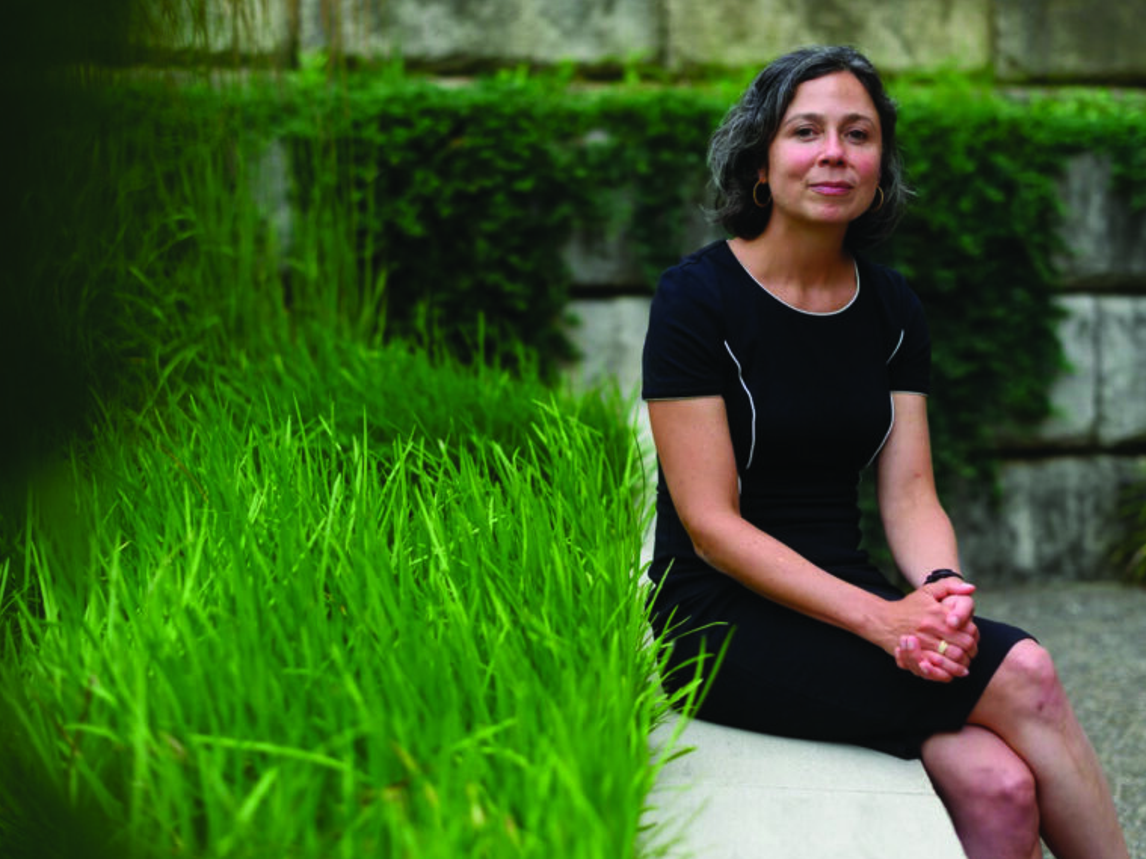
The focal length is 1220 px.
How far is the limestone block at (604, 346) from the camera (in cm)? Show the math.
Edge pixels: (627, 295), (627, 396)
Actual size: about 34.7 cm
Size in the image = 396 - 295 = 101 px
Distance from the camera = focal length * actual size / size in the image = 1220 * 34.7 / 101 = 419.1 cm
